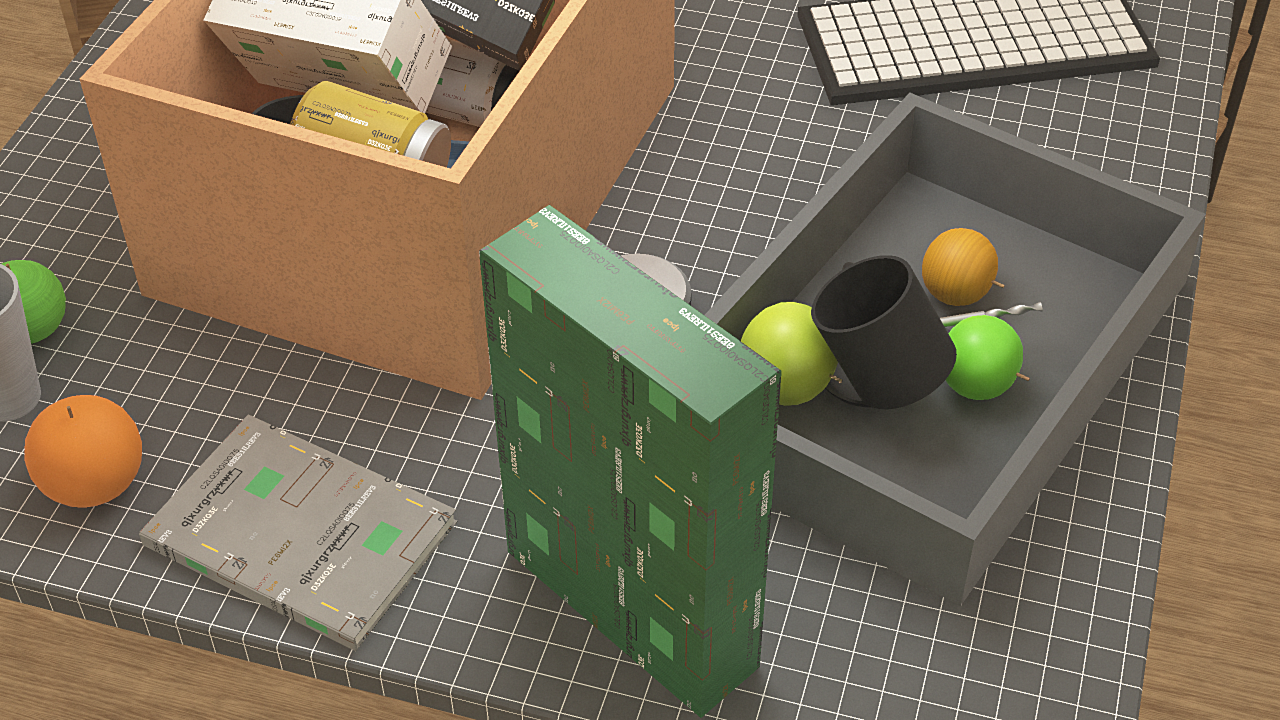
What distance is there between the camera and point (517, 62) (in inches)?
60.52

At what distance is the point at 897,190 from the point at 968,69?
162mm

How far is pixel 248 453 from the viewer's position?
4.507ft

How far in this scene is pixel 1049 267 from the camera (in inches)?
59.64

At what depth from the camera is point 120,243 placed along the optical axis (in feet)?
5.07

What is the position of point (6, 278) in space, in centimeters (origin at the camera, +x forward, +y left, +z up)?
(137.0, 46.1, 5.9)

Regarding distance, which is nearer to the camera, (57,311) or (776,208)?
(57,311)

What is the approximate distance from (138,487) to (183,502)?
4.9 cm

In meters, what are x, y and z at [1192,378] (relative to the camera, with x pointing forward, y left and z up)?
(2.568, -0.754, -0.025)

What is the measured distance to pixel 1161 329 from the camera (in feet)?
4.83

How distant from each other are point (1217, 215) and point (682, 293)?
157.5 cm

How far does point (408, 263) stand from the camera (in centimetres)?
134.5

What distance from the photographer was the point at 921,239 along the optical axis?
153.8 centimetres

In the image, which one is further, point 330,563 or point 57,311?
point 57,311

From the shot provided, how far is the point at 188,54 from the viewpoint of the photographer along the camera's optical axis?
144.8 centimetres

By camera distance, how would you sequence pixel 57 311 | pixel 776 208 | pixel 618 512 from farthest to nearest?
1. pixel 776 208
2. pixel 57 311
3. pixel 618 512

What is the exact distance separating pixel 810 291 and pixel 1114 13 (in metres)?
0.46
